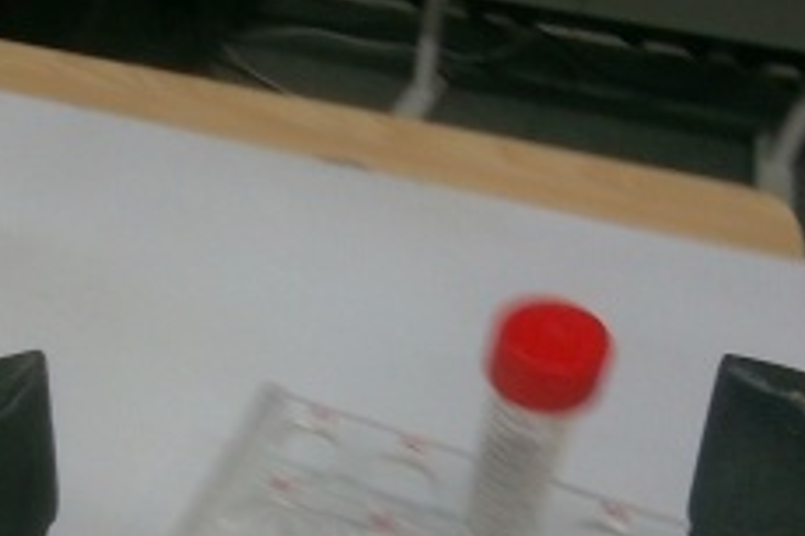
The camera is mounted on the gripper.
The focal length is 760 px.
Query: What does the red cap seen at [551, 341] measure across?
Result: Somewhere near 17 mm.
